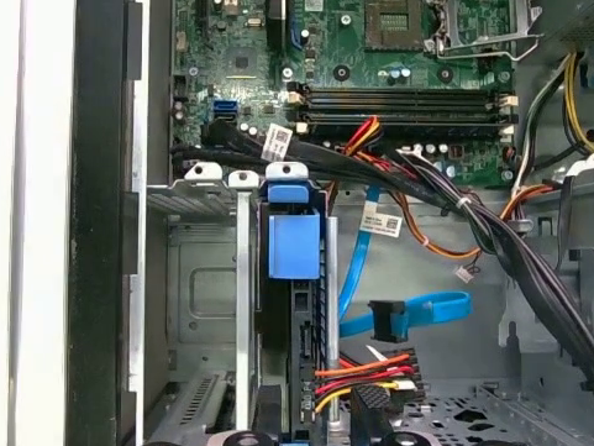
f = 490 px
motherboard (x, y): (389, 30)
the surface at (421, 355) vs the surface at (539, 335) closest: The surface at (539, 335)
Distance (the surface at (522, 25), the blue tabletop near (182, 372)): Not in view
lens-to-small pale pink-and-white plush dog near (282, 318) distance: Not in frame
